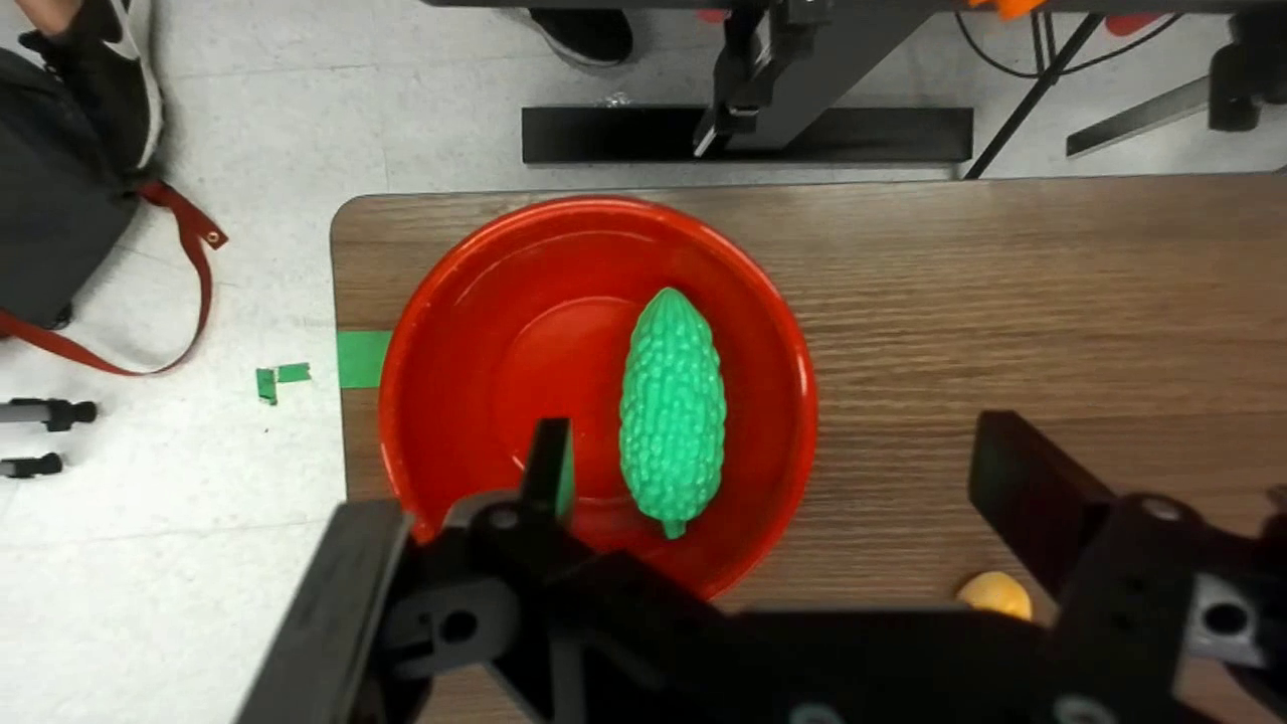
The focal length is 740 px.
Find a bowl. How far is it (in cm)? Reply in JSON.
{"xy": [543, 332], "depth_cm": 31.6}
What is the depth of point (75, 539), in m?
1.045
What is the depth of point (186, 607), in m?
1.060
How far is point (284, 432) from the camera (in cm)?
103.8
